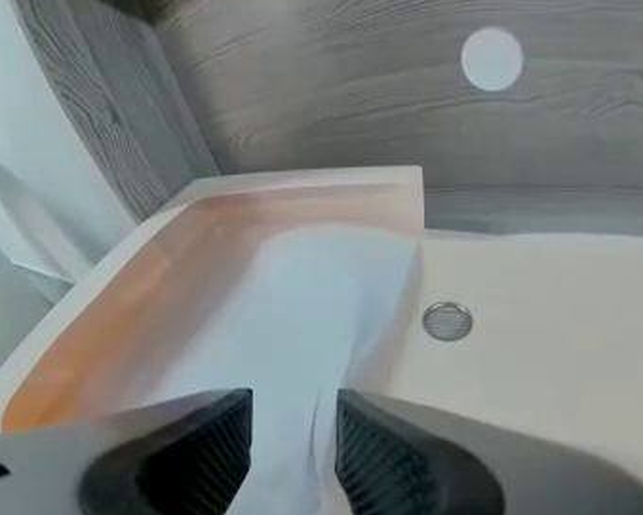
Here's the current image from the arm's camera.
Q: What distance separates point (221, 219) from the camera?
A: 25.9cm
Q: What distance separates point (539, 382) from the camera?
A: 12.4cm
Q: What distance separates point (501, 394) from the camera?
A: 12.8cm
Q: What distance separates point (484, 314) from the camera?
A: 16.2cm
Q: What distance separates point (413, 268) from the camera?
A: 20.2cm
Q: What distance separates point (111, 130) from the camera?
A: 21.2cm
